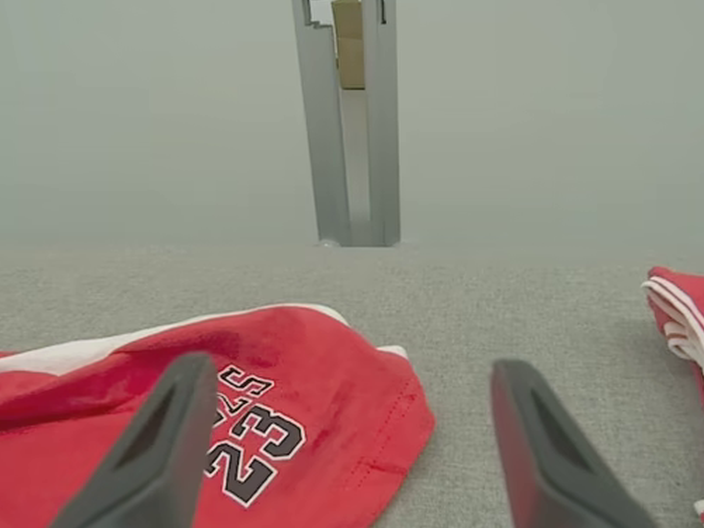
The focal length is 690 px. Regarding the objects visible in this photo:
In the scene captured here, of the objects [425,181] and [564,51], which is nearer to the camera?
[564,51]

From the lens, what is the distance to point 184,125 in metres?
0.762

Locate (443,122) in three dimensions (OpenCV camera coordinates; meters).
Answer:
(0.092, -0.140, 0.713)

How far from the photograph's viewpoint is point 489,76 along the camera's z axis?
2.252 feet

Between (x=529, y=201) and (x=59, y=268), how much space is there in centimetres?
47.2

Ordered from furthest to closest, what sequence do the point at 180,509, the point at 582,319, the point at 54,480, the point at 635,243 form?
the point at 635,243 > the point at 582,319 > the point at 54,480 > the point at 180,509

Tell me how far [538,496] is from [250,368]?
20.6 centimetres

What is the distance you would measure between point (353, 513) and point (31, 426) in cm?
12.9

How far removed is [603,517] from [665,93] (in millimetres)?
672

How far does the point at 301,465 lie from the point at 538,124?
0.537m

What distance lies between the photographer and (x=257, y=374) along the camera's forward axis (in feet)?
0.910

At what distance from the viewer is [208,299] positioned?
395mm

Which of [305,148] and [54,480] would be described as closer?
[54,480]

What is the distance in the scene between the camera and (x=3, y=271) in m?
0.460

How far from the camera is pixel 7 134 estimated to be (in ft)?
2.615

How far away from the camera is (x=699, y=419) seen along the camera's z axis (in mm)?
281

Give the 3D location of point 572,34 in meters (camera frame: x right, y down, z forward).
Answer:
(0.202, -0.209, 0.659)

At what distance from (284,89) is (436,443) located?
1.736 ft

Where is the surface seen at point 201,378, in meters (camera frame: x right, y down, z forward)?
(-0.022, 0.017, 0.100)

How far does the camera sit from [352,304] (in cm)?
38.4

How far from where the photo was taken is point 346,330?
0.933ft

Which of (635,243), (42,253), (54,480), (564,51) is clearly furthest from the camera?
(635,243)

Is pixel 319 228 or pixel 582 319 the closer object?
pixel 582 319
